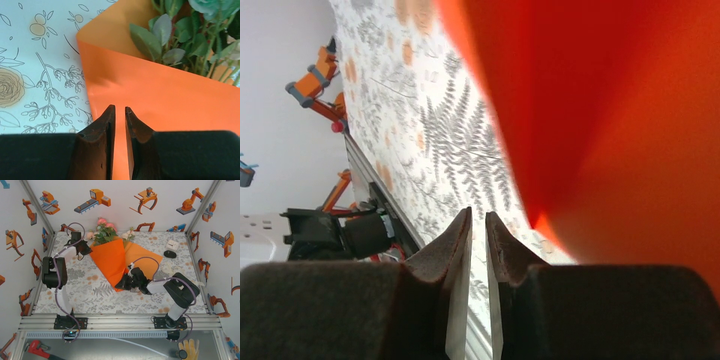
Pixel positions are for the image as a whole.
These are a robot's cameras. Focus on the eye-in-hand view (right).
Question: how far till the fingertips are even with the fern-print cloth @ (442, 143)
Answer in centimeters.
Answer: About 10.3 centimeters, forward only.

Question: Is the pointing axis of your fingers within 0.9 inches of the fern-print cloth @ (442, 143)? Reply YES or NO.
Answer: NO

